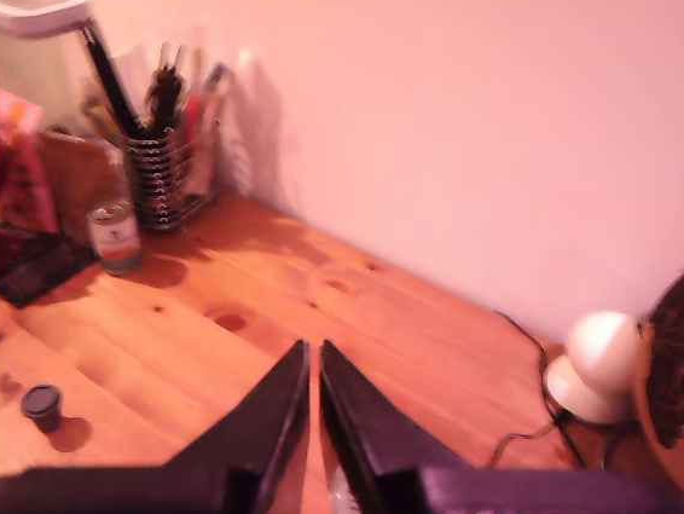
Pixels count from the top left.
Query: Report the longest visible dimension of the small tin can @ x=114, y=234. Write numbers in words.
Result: nine centimetres
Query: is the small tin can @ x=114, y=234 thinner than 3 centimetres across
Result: no
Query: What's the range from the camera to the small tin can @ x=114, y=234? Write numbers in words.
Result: sixty-seven centimetres
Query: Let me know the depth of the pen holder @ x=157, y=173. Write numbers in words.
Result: seventy-two centimetres
